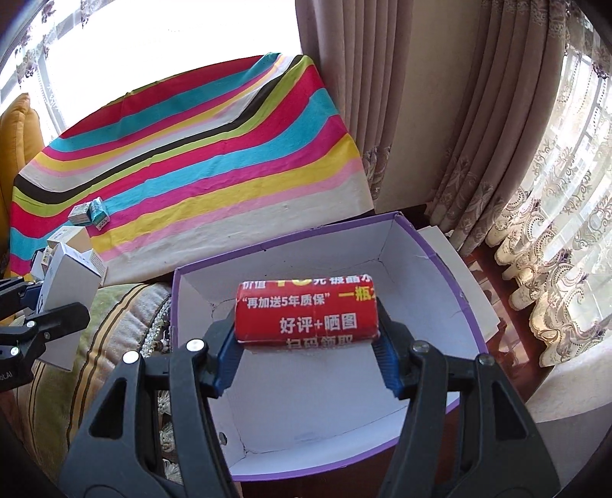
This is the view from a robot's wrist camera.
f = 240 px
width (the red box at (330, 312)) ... 1.1 inches.
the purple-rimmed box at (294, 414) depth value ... 9.4 inches.
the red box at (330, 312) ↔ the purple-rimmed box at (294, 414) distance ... 9.9 inches.
